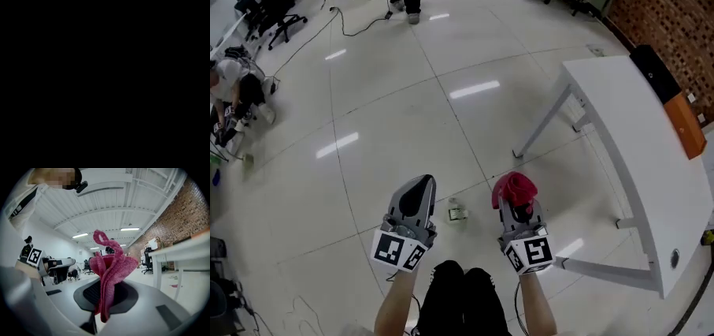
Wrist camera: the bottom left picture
### how much behind the point at (70,224) is the point at (80,273)
0.81 metres

### Work out how far the point at (148,252) is from the camera's viewpoint.
1.77 metres

### Find the distance between the point at (144,232) and the camera.
2.81 metres

### I'd like to know which is nearer the camera: the point at (65,248) or the point at (77,227).
The point at (77,227)

### Checking: how far is the point at (83,276) from my camera right now?
2.34 metres

### I need the actual distance from the point at (80,273) to the point at (65,248), not the on-screen one.
2.17 metres

